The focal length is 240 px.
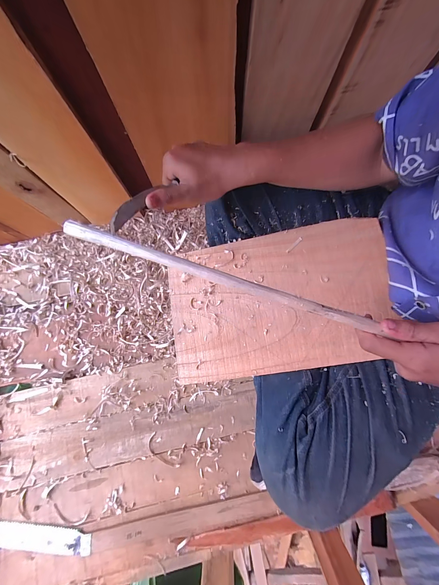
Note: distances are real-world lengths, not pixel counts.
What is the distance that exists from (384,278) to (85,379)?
57.9 cm

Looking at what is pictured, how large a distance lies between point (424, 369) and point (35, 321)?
2.205ft

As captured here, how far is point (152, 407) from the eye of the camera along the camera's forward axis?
523mm

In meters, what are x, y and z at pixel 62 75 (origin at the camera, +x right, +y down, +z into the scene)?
(-0.184, -0.255, 0.274)

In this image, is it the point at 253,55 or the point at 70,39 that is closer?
the point at 70,39

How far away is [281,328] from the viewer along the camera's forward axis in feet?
1.151

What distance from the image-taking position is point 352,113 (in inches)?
15.41

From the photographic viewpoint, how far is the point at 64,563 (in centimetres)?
47.2

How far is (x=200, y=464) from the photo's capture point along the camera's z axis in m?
0.503

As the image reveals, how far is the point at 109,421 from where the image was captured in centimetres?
51.8

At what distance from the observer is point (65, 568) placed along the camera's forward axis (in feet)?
1.545

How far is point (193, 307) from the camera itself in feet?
1.260

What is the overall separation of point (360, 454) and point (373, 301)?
187 mm

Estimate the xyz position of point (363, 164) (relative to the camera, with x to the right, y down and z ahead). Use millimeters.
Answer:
(185, -165, 297)

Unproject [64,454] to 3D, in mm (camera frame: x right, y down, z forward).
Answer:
(-302, 315, 504)

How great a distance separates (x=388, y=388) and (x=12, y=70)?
0.580m

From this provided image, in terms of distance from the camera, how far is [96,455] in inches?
19.86

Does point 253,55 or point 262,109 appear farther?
point 262,109

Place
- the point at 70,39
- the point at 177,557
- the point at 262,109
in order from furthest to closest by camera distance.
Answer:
the point at 177,557 → the point at 262,109 → the point at 70,39

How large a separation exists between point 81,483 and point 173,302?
41.7 centimetres

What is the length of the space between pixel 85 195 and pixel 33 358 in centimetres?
36.3

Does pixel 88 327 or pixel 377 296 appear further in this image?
pixel 88 327

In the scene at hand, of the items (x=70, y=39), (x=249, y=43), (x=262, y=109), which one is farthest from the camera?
(x=262, y=109)
